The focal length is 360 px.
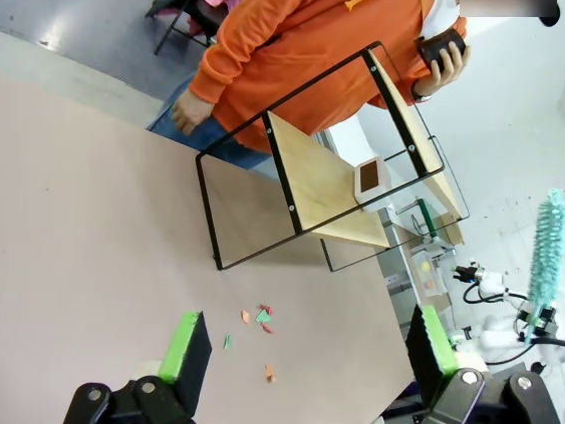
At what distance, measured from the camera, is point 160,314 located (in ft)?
1.407

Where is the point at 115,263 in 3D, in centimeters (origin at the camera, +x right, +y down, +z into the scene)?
(-20.5, 6.0, 41.0)

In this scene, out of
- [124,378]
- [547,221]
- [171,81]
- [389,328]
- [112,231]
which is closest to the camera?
[124,378]

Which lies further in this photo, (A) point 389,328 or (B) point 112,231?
(A) point 389,328

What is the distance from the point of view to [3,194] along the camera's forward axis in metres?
0.315

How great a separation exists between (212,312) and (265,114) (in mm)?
311

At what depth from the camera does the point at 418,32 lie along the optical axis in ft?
2.005

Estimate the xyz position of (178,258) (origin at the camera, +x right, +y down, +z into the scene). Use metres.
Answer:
(-0.150, 0.065, 0.500)

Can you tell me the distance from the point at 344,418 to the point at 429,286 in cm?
198.4

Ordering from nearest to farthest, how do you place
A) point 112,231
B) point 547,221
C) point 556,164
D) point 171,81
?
point 112,231 → point 547,221 → point 171,81 → point 556,164

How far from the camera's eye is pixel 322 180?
2.029ft

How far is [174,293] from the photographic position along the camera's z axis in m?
0.466

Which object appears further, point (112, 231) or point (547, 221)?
point (547, 221)

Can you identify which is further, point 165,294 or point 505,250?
point 505,250

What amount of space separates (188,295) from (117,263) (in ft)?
0.374

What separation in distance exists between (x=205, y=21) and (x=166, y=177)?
1.779m

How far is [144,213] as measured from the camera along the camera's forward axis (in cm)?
48.6

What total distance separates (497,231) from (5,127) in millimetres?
4057

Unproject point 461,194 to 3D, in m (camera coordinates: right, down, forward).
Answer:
(2.006, -0.210, 3.736)

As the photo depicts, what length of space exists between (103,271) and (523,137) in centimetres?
426.3

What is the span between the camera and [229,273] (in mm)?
577

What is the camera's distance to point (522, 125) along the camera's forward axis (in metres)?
3.402

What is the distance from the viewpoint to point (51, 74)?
142.7 cm
